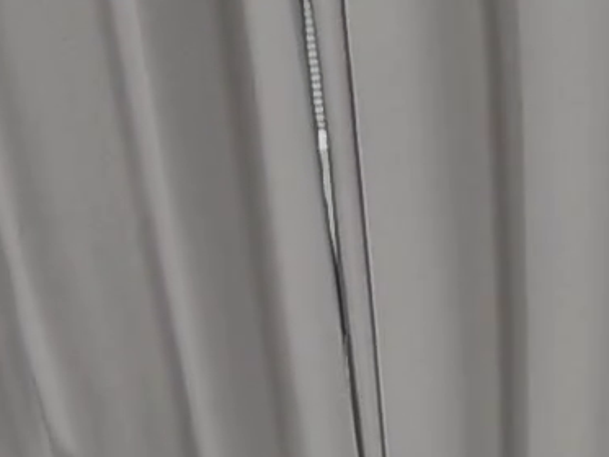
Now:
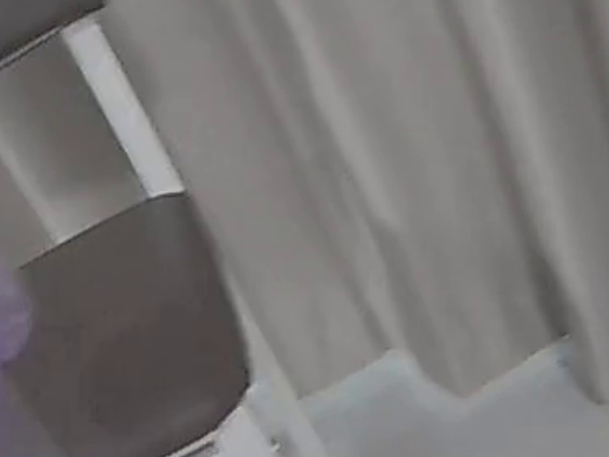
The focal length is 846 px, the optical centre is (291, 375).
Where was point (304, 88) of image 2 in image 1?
[14, 318]
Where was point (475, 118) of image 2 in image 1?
[160, 369]
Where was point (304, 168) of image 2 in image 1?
[6, 384]
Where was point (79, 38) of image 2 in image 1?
out of view
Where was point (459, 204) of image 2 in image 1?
[135, 442]
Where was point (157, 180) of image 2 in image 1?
out of view
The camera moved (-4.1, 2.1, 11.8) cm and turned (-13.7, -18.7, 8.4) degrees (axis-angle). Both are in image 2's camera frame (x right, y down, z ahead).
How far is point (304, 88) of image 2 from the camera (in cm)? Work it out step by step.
In image 1: (14, 318)
Lens distortion: too large to triangulate
Depth ≈ 84.2 cm
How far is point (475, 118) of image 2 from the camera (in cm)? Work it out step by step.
In image 1: (160, 369)
Lens distortion: too large to triangulate
Depth ≈ 85.9 cm
